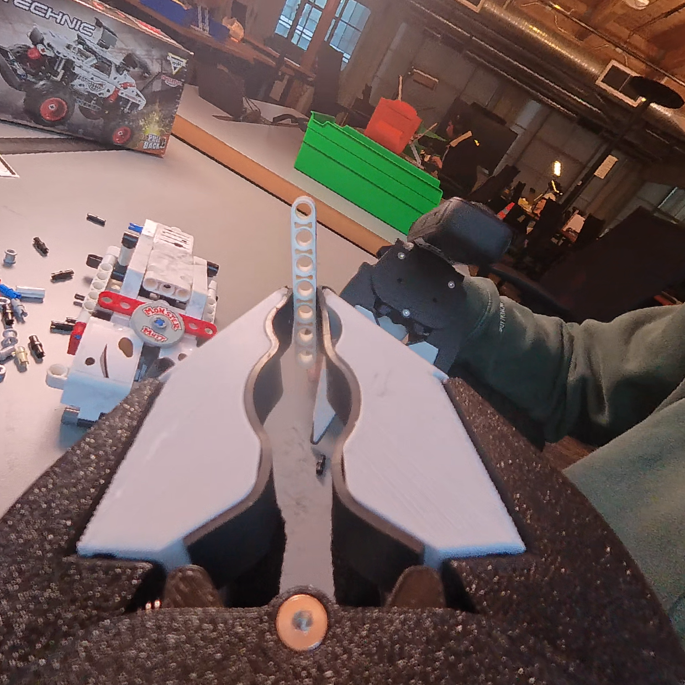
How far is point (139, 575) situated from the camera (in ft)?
0.19

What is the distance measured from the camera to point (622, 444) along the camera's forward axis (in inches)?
13.58

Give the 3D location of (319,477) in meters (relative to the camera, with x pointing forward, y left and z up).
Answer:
(0.292, 0.017, -0.088)

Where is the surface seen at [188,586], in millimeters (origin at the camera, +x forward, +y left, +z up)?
(58, 20, -32)

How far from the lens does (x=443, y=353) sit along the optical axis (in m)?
0.33

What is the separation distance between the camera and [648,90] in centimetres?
333.9

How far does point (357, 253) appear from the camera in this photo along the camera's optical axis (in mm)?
730

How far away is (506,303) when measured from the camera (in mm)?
488

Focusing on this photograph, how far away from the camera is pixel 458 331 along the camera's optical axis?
1.109 feet

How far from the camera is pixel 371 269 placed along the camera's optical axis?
1.092ft

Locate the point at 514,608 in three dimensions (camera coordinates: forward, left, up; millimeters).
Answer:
(59, -22, -34)

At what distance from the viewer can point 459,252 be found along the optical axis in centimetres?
27.3

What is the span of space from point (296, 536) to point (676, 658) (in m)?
0.21
